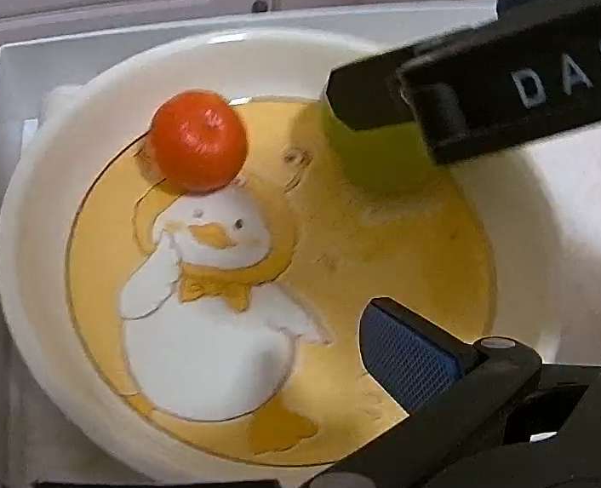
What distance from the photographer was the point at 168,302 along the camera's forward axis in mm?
223

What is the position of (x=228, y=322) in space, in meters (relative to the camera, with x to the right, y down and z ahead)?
(-0.025, 0.028, 0.222)

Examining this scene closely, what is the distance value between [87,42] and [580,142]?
24.5 centimetres

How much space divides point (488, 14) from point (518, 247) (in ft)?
0.431

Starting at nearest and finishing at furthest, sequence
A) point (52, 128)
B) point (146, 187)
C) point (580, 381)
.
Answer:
point (580, 381), point (52, 128), point (146, 187)

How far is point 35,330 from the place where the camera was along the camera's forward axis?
0.178 meters

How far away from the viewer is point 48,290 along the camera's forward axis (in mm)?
205

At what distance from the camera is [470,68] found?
0.121m

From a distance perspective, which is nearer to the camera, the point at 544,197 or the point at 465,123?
the point at 465,123

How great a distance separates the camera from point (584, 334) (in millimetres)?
242

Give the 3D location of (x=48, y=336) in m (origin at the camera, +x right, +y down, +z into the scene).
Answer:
(-0.077, 0.030, 0.185)

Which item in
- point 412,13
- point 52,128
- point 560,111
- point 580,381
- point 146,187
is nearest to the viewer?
point 580,381

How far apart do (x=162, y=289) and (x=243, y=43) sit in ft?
0.375

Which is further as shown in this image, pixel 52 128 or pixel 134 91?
pixel 134 91

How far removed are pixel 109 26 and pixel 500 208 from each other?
117.3cm

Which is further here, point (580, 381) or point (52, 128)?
point (52, 128)

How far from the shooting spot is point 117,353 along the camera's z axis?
0.208m

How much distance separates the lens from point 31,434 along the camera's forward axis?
185 millimetres

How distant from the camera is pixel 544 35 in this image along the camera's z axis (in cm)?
10.9

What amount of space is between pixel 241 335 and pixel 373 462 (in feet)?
0.492

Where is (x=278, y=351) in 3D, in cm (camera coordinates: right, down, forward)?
(-0.7, 3.7, 21.8)

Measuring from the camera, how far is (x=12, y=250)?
0.626ft

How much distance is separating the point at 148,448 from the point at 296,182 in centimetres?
12.9
